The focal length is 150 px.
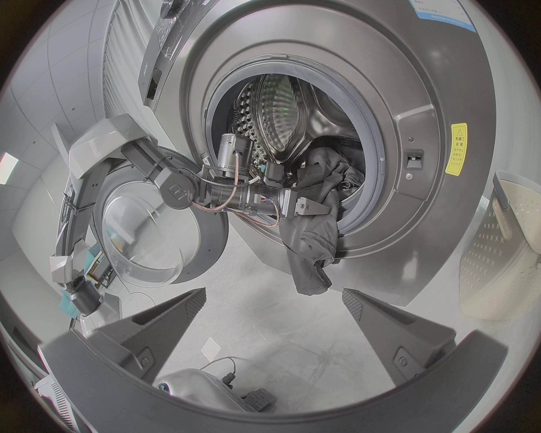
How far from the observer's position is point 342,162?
350 mm

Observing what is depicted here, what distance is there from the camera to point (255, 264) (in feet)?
2.391

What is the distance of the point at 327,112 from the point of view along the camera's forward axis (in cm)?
33.8

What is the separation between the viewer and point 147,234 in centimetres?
33.0

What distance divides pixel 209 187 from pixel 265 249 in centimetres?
35.8

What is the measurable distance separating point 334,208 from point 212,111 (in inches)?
11.29

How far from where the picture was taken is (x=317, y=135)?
0.407 m

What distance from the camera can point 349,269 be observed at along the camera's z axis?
1.044 feet

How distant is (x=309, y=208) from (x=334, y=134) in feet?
0.955

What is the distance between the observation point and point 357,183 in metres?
0.321

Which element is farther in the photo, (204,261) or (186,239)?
(204,261)

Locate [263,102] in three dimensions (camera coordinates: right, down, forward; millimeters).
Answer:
(-26, -373, 406)

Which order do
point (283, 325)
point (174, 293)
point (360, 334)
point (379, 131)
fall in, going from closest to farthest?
point (379, 131) < point (360, 334) < point (283, 325) < point (174, 293)

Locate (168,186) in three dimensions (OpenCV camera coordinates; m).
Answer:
(-0.145, -0.042, 0.179)

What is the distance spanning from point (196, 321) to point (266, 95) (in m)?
1.001

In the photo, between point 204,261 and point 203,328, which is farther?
point 203,328

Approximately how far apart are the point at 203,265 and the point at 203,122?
41.2cm

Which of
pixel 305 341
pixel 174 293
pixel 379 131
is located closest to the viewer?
pixel 379 131

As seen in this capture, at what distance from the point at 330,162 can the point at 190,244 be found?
453 mm

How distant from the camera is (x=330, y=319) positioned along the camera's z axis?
40.1 cm

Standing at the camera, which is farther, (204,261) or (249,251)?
(249,251)

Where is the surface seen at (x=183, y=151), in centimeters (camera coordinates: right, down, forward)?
(-23.9, -17.8, 34.4)

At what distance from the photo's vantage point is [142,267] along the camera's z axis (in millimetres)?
368
